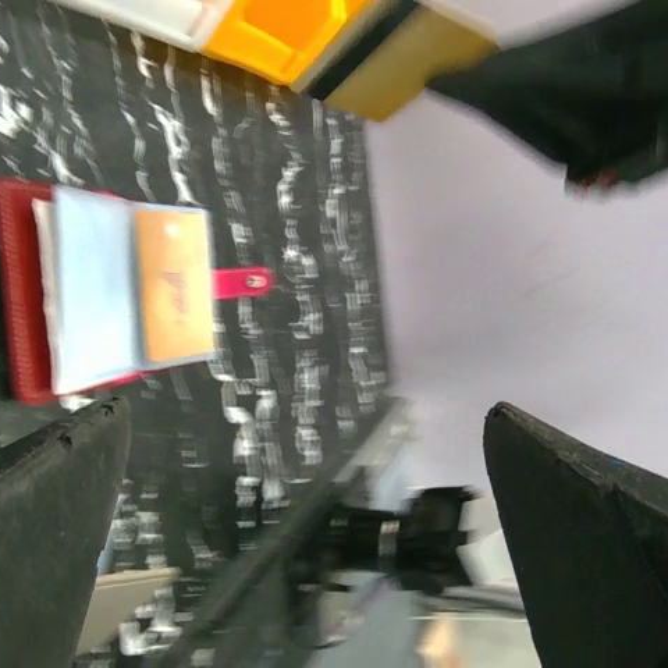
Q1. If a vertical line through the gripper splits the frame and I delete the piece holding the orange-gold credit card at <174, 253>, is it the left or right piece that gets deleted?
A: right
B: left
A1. B

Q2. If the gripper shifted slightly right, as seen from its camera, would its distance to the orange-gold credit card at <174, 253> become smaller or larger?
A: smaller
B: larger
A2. B

